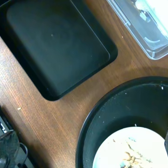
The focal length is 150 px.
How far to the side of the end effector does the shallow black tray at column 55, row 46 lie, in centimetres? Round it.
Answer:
Left by 9 cm.
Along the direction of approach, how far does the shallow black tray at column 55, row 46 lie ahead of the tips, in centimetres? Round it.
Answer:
29 cm.
